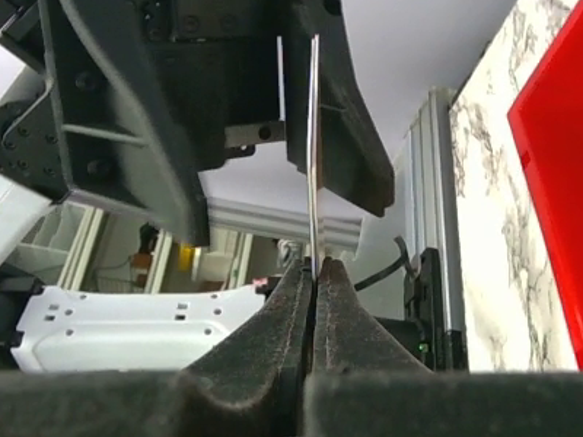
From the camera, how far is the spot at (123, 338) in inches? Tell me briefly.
Roughly 18.2 in.
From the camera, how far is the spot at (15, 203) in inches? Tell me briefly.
Roughly 13.9 in.
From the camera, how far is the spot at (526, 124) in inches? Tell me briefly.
Roughly 9.2 in.
